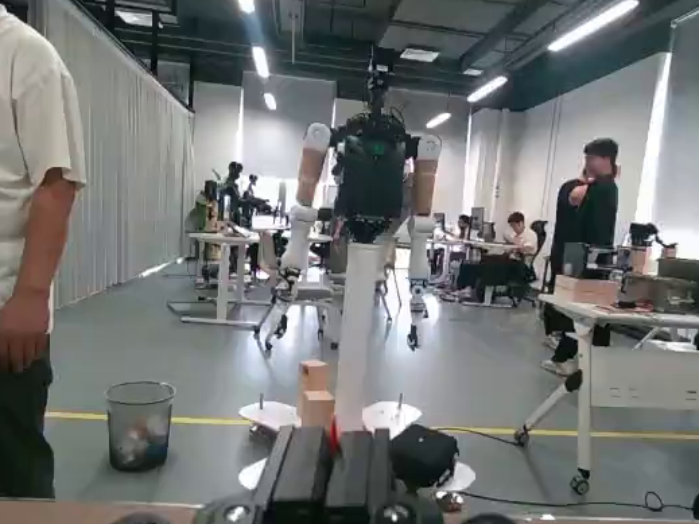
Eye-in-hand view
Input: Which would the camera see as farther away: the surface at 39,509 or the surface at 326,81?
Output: the surface at 326,81
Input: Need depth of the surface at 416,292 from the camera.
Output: about 2.06m
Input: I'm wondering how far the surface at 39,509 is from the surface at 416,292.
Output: about 1.71m
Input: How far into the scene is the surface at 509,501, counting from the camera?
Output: about 1.91m
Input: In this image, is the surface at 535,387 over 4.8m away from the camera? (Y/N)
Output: N
